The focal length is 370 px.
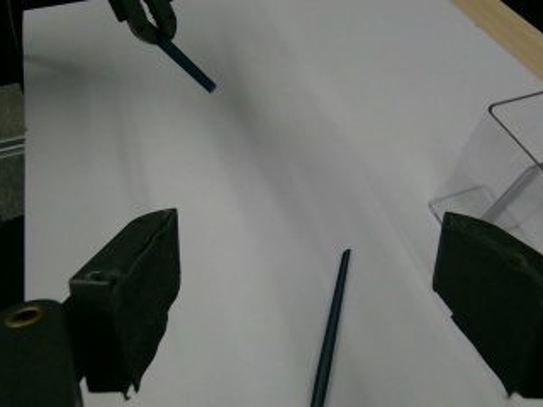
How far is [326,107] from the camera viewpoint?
1.175 feet

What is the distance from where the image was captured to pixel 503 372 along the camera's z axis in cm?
7.6

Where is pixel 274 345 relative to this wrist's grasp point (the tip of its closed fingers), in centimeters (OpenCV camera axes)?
(-0.7, 8.5, 12.5)

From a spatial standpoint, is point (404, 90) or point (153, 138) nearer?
point (153, 138)

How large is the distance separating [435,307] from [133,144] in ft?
0.92

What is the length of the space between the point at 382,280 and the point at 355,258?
24mm

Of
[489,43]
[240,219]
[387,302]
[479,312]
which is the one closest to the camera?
[479,312]

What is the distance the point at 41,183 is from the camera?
0.31 m

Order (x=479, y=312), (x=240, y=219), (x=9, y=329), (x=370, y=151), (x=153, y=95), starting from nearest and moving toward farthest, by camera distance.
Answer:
(x=9, y=329), (x=479, y=312), (x=240, y=219), (x=370, y=151), (x=153, y=95)

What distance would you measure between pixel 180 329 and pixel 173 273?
16.9 cm

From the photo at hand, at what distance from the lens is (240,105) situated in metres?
0.36

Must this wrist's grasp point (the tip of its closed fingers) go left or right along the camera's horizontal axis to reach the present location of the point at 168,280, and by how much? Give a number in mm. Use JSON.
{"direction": "left", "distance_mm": 33}

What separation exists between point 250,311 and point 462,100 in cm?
29.1

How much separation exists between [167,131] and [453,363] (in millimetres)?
293

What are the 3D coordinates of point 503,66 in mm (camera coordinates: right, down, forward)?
(249, -147, 393)

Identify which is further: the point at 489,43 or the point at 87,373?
the point at 489,43

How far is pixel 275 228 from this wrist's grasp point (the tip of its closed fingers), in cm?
17.3

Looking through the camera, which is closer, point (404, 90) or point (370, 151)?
point (370, 151)

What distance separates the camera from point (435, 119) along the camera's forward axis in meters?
0.35

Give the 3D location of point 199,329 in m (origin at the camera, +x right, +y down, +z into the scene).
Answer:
(-0.048, 0.084, 0.243)

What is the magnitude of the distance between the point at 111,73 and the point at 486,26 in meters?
0.47

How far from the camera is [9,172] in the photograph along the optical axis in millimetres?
1101

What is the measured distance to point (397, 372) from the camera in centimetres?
22.7

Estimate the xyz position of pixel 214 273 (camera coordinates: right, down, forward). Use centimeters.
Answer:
(-4.1, 5.1, 26.4)

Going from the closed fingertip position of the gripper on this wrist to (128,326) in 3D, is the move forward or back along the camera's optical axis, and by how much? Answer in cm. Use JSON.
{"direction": "back", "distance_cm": 4.5}

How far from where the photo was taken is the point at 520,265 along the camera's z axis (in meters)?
0.07

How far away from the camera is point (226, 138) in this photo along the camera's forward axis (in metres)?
0.34
